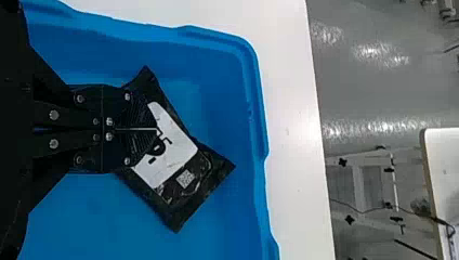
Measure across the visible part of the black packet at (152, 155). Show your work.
Real size ≈ 7.2 cm
Opposite edges: (125, 182), (184, 126)
Size in the image = √((184 − 125)² + (182 − 126)²) = 81 px
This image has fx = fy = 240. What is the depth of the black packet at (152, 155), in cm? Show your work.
Depth = focal length × real size / size in the image = 240 × 7.2 / 81 = 21.3 cm
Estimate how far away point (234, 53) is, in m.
0.231
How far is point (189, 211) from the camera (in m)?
0.236
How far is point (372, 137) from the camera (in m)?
1.952
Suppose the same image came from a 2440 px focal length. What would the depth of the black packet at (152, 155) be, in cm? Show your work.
Depth = focal length × real size / size in the image = 2440 × 7.2 / 81 = 216.9 cm
